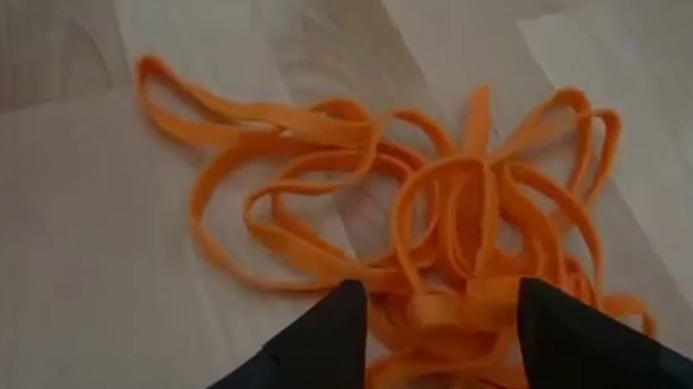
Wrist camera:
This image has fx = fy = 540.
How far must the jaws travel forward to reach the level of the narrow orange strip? 29mm
